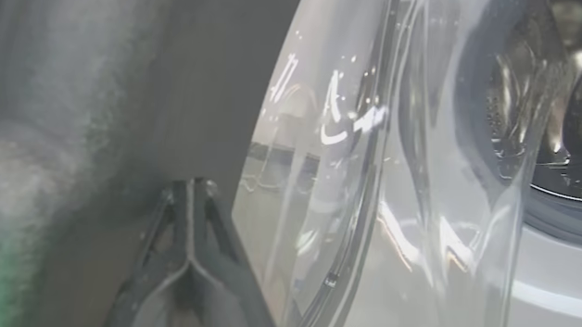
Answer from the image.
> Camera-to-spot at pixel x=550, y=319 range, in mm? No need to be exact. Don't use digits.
Five hundred seventy-seven millimetres
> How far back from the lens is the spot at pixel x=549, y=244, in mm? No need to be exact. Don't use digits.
Five hundred fifty-eight millimetres
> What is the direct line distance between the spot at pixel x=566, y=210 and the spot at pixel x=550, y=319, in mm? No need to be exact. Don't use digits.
One hundred twenty-nine millimetres
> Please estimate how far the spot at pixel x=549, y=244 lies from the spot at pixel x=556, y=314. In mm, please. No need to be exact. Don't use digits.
Eighty-six millimetres
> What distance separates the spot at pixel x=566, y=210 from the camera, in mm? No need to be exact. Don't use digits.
Five hundred fifty-nine millimetres
